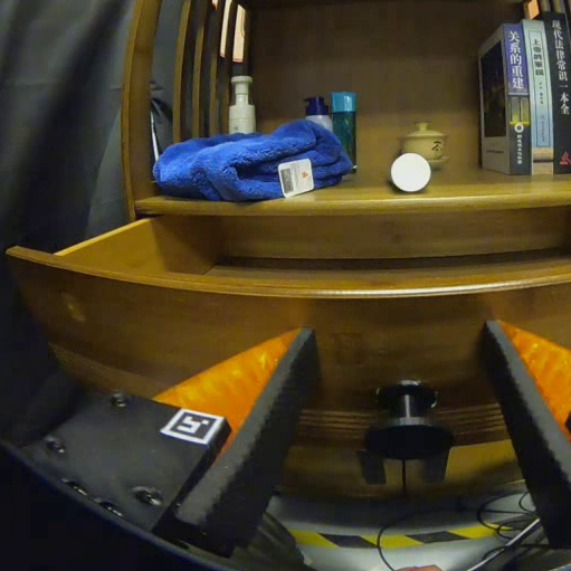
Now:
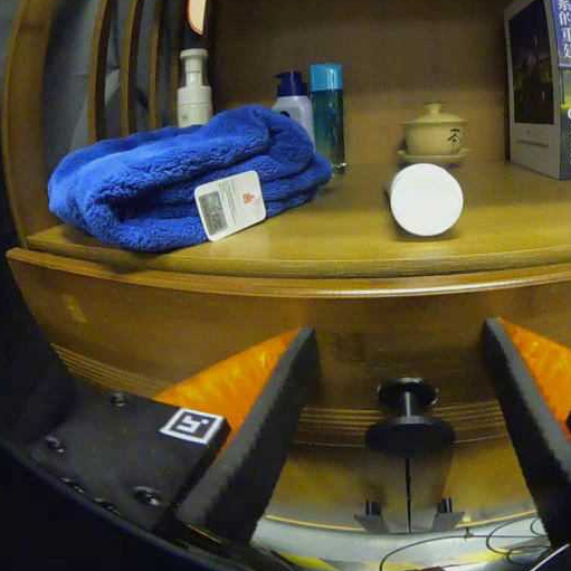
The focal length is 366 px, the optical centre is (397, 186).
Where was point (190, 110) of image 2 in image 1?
[240, 123]
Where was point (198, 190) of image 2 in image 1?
[279, 166]
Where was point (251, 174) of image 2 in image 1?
[307, 161]
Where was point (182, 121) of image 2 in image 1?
[233, 130]
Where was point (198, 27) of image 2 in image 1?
[240, 56]
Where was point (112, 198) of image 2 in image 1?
[238, 164]
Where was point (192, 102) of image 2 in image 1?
[241, 117]
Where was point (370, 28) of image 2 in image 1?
[375, 63]
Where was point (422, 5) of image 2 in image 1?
[416, 44]
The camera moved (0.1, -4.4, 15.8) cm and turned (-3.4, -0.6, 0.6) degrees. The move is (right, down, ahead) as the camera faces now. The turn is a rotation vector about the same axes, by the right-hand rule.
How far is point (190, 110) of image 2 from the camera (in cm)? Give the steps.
Match in image 1: (240, 123)
Lens distortion: too large to triangulate
Depth by eye: about 39.6 cm
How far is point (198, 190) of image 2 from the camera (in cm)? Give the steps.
Match in image 1: (279, 166)
Lens distortion: too large to triangulate
Depth by eye: about 18.5 cm
